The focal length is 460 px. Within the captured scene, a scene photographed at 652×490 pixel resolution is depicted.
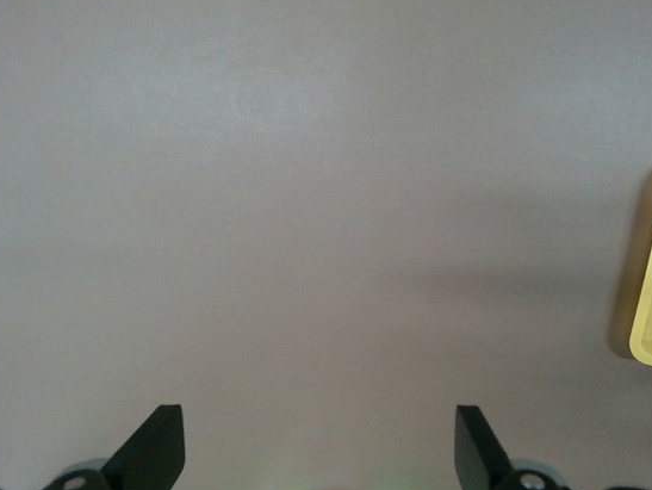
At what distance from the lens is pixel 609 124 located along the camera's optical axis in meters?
0.541

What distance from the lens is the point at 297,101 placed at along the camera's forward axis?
58.1 cm

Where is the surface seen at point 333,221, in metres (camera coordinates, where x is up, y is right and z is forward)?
(0.031, 0.010, 0.608)

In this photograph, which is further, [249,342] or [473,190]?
[249,342]

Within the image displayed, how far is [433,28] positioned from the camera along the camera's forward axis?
1.782 feet

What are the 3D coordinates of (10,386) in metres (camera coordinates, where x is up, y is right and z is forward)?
(-0.221, -0.490, 0.730)

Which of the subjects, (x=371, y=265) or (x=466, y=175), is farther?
(x=371, y=265)

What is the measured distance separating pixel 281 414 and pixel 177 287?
24.0 centimetres

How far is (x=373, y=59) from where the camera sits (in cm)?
55.9

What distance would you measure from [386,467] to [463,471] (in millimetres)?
609

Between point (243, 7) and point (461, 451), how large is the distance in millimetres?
567

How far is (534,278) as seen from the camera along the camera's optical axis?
0.590 metres

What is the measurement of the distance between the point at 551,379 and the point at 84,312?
0.673 meters

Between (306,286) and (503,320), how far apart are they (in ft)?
0.884

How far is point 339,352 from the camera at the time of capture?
0.646m

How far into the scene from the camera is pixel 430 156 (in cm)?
57.4

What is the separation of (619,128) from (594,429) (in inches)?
16.23

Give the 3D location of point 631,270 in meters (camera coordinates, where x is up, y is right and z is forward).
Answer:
(-0.032, 0.394, 0.573)

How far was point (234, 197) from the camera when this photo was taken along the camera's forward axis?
61.7cm

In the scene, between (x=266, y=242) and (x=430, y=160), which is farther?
(x=266, y=242)

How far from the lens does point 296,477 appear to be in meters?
0.702
